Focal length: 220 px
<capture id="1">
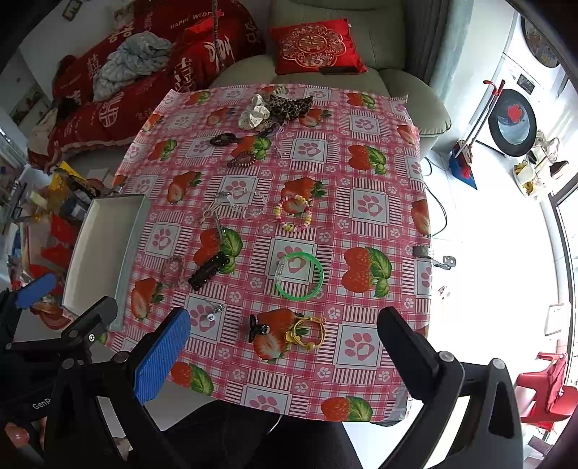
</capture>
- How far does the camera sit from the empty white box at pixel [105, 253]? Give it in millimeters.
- 385 millimeters
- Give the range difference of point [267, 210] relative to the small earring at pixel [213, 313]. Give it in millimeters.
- 55 millimeters
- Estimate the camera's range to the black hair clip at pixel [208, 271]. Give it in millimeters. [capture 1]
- 351 millimeters
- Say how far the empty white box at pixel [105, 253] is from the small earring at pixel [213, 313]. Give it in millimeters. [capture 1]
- 309 millimeters
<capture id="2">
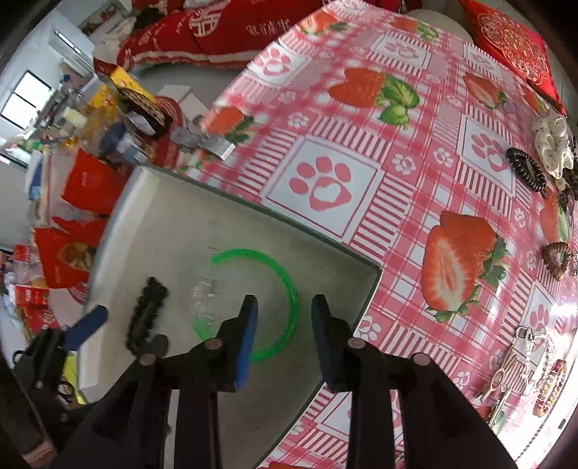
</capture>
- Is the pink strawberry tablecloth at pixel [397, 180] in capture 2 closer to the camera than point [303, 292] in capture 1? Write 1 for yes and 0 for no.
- 1
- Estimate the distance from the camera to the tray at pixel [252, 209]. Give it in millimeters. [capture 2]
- 132 millimeters
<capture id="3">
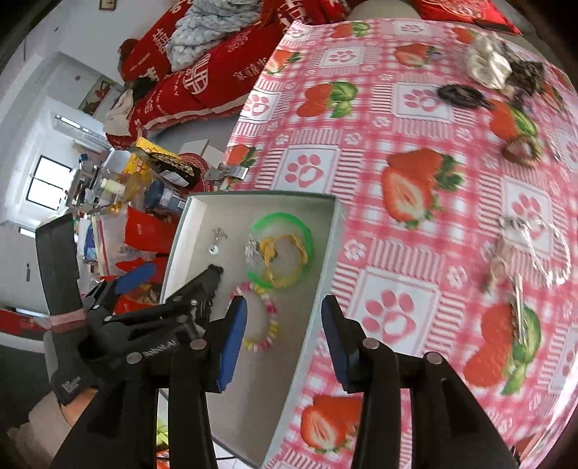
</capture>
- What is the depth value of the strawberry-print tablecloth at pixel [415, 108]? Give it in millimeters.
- 184 millimeters
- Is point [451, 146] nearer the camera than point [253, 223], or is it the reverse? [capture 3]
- Point [451, 146]
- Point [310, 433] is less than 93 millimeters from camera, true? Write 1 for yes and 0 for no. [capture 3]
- 0
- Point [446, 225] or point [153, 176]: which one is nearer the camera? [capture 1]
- Point [153, 176]
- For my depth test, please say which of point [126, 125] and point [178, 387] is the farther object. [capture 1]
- Point [126, 125]
